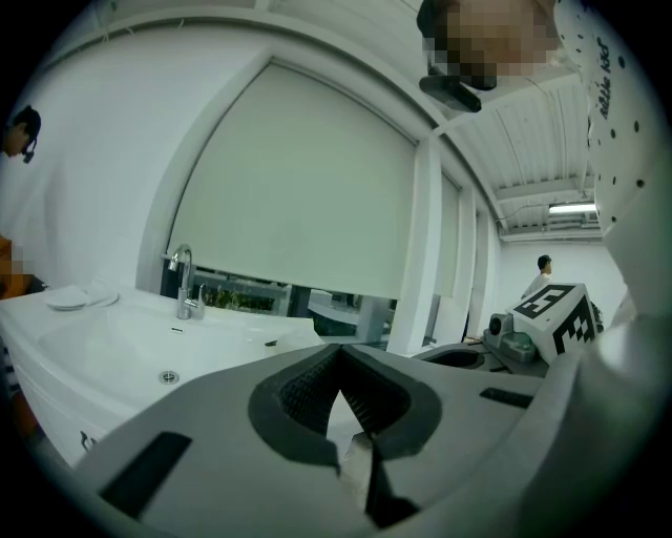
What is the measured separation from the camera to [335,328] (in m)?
1.69

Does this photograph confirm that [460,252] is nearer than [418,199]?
No

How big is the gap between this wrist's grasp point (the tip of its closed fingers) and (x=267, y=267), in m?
0.76

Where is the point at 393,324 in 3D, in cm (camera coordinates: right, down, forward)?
(46.3, 47.9, 122.4)

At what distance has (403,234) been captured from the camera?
1221 millimetres

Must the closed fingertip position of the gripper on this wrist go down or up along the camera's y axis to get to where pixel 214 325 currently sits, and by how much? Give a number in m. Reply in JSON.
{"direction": "down", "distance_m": 0.159}

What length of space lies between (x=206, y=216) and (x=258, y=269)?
1.220 ft

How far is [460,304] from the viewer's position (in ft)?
5.29

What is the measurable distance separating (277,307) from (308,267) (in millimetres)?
723

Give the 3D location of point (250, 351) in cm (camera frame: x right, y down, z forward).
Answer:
(-26.1, 25.9, 41.1)

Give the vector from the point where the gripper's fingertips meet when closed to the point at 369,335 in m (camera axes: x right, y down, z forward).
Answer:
(0.311, 0.641, 1.377)

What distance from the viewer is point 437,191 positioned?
121.9 centimetres

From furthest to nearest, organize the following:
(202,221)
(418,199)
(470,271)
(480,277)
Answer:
(480,277) > (470,271) > (418,199) > (202,221)

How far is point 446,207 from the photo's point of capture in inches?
63.47

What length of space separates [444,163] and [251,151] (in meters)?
2.01

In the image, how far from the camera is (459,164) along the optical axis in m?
1.46

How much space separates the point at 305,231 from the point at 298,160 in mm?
431

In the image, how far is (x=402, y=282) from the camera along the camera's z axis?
123.2 centimetres

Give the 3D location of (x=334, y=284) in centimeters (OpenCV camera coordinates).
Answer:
(-1.6, 11.0, 95.1)

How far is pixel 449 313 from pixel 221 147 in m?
2.59

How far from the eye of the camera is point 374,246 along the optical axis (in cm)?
108.0

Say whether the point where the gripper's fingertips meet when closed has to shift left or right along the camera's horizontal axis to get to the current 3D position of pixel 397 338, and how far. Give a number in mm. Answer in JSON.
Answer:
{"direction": "right", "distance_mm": 474}

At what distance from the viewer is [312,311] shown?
166.0 centimetres

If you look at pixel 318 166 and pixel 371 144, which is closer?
pixel 318 166

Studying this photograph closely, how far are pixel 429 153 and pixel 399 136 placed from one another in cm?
33.6

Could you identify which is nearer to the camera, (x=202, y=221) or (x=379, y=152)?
(x=202, y=221)

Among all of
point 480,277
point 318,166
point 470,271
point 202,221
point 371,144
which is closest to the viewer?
point 202,221
